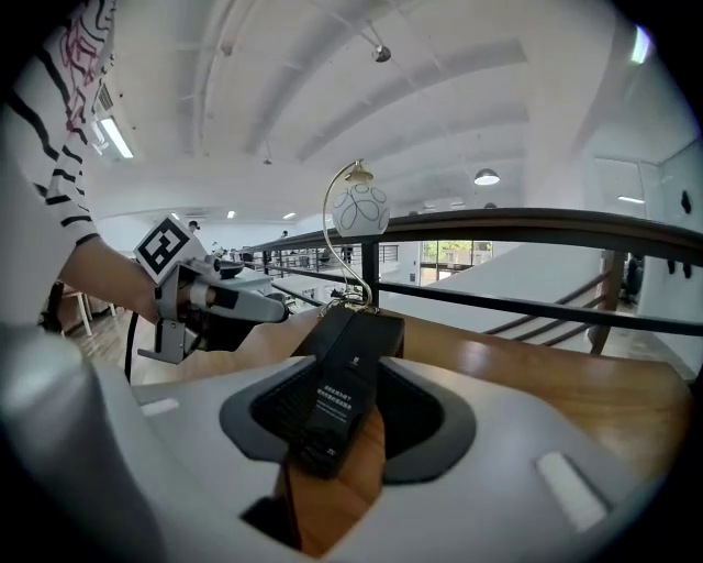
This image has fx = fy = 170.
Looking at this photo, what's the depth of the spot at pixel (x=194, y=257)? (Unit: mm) roughly 146 mm
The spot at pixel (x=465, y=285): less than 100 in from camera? yes
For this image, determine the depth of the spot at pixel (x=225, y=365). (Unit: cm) roughly 26.6 cm
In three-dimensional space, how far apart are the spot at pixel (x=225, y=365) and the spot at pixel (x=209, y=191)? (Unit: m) roughly 5.053 m
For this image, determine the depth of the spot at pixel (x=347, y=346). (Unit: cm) roughly 19.7 cm
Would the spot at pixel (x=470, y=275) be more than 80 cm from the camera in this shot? yes
